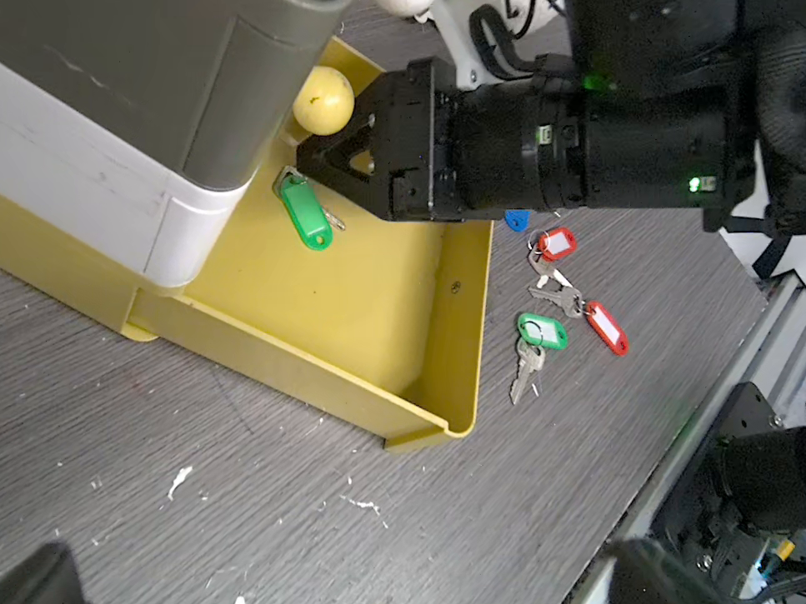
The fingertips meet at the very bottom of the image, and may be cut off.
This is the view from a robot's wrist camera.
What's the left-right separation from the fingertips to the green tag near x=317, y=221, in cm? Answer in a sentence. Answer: The left/right gap between the gripper fingers and the green tag near x=317, y=221 measures 1.1 centimetres to the left.
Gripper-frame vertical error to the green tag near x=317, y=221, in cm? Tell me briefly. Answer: You'd move 4.9 centimetres down.
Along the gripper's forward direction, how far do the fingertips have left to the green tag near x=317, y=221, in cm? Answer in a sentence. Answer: The remaining forward travel before the fingers are even with the green tag near x=317, y=221 is 25.8 centimetres.
